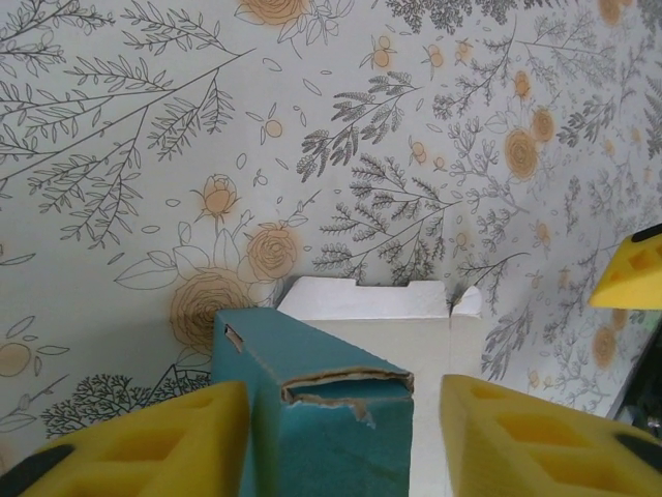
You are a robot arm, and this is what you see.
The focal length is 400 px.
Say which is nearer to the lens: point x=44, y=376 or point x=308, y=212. point x=44, y=376
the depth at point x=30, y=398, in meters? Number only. 0.16
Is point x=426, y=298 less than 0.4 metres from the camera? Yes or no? Yes.
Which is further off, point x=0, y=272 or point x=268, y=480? point x=0, y=272
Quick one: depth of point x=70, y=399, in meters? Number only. 0.16
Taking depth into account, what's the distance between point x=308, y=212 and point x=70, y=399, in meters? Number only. 0.14
